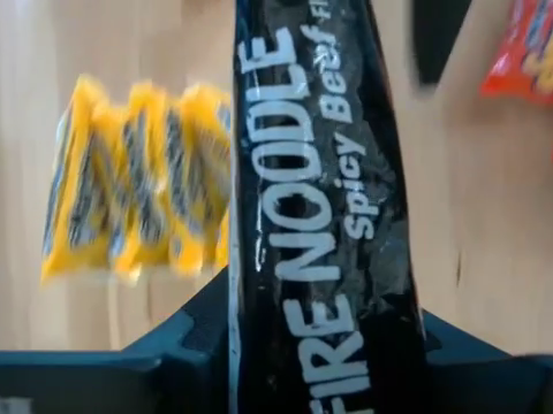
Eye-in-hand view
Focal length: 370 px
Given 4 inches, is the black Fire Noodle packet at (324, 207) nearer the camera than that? yes
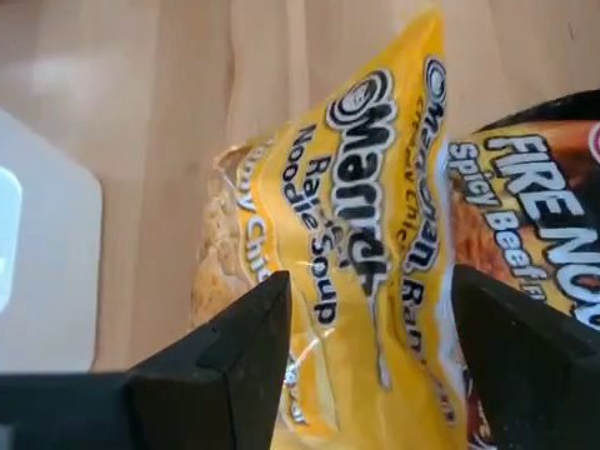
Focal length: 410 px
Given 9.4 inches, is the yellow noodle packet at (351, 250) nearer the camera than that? yes
